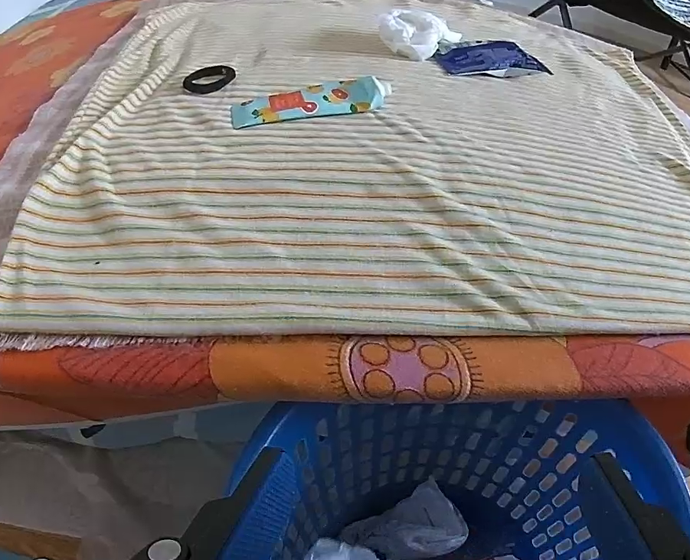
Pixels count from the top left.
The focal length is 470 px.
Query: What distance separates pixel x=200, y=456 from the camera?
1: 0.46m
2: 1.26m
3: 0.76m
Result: 1: 0.46m
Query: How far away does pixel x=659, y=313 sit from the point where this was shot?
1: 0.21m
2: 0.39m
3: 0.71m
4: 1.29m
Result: 1: 0.21m
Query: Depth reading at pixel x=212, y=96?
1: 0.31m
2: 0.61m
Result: 1: 0.31m
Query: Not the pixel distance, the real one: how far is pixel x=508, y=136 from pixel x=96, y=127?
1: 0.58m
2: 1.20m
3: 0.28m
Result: 3: 0.28m
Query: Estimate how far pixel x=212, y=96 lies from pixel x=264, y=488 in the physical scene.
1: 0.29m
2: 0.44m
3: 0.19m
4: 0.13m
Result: 1: 0.29m
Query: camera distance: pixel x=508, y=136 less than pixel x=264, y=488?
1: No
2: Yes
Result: 1: No
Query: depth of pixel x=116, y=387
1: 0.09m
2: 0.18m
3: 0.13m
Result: 2: 0.18m
